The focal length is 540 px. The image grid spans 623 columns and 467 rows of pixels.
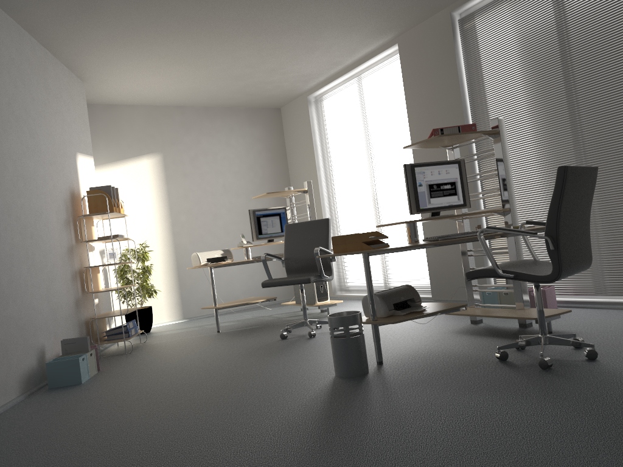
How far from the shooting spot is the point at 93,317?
206 inches

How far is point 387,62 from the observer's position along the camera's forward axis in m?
6.36

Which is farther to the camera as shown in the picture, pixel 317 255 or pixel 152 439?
pixel 317 255

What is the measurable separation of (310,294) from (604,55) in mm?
3628

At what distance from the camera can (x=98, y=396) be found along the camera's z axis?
358 centimetres

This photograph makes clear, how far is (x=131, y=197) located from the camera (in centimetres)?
716

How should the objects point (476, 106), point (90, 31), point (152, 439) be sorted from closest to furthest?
point (152, 439)
point (90, 31)
point (476, 106)

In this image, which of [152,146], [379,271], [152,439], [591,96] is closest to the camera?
[152,439]

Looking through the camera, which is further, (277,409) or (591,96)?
(591,96)

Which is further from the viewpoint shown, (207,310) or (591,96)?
(207,310)

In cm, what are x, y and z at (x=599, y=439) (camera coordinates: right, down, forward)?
(102, 73, 191)

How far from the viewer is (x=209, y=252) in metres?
6.03

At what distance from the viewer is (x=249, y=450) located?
2.24 meters

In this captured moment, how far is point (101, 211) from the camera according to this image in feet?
17.7

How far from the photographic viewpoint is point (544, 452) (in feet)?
6.10

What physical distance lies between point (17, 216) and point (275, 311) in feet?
11.9

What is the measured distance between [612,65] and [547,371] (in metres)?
2.66

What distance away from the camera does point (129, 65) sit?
5.85 metres

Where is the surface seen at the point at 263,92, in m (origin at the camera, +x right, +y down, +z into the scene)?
(-0.67, -1.96, 7.50)

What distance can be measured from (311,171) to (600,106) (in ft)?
14.0

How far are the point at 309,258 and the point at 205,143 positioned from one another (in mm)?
3366

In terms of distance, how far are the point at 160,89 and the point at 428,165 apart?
413 centimetres

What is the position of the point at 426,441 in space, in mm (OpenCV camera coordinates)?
(444, 807, 2089)
